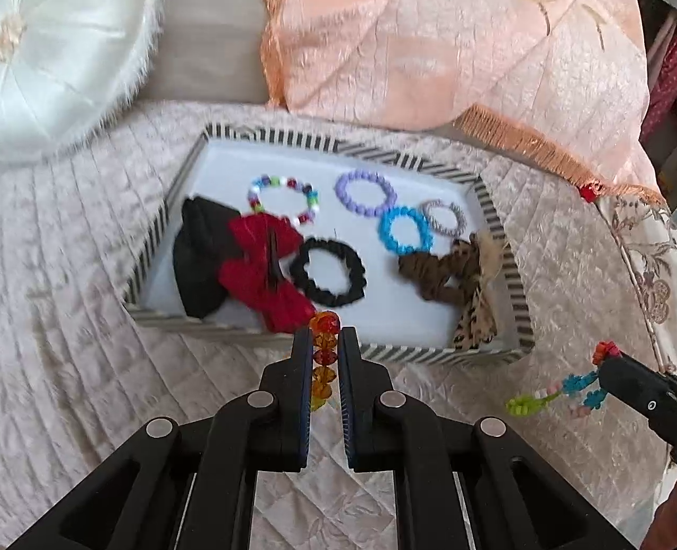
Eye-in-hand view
Checking: how far is pixel [61, 167] from my camera right now?
Approximately 281 mm
How far is pixel [249, 29] from me, looking through this camera?
Approximately 353 mm
Of pixel [384, 397] and pixel [448, 3], which sits deeper in the scene?
Pixel [448, 3]
